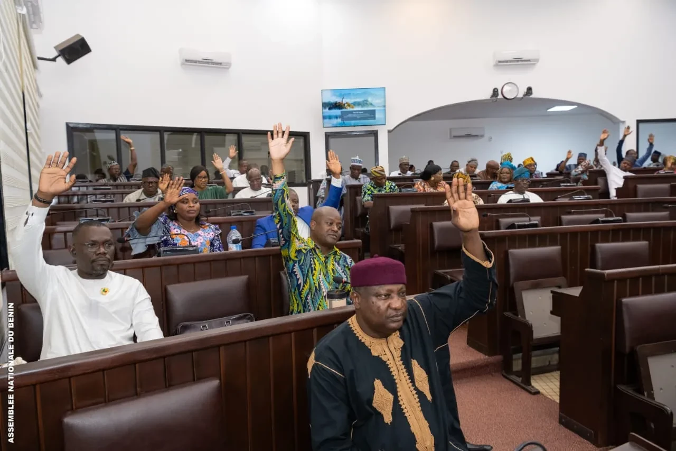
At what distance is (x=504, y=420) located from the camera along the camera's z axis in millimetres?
2490

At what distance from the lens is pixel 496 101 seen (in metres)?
10.6

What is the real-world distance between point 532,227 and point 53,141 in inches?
290

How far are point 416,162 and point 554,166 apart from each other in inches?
177

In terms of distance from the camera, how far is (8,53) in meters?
3.65

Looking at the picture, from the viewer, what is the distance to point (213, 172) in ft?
30.5

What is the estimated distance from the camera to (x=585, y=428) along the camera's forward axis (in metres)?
2.28

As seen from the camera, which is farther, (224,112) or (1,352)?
(224,112)

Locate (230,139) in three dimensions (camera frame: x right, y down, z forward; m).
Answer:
(-2.13, -1.70, 9.12)

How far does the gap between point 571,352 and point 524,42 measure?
30.7 feet

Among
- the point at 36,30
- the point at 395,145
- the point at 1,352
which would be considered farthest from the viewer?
the point at 395,145

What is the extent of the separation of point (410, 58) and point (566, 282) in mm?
7695

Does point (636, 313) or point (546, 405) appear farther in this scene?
point (546, 405)

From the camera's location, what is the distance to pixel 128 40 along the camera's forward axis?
7.96 m

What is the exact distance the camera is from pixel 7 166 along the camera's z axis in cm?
315

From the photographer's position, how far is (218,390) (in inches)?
55.6

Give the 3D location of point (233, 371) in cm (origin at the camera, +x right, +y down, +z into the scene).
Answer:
(-36, 50, 157)

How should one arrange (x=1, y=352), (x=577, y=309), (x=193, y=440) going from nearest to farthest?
(x=193, y=440) < (x=1, y=352) < (x=577, y=309)

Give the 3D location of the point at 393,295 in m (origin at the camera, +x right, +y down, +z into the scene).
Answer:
(0.18, 0.22, 1.47)

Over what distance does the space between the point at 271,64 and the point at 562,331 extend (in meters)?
8.25

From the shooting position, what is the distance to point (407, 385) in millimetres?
1474

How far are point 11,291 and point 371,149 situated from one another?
9277 mm

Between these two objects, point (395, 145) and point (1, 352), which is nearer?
point (1, 352)
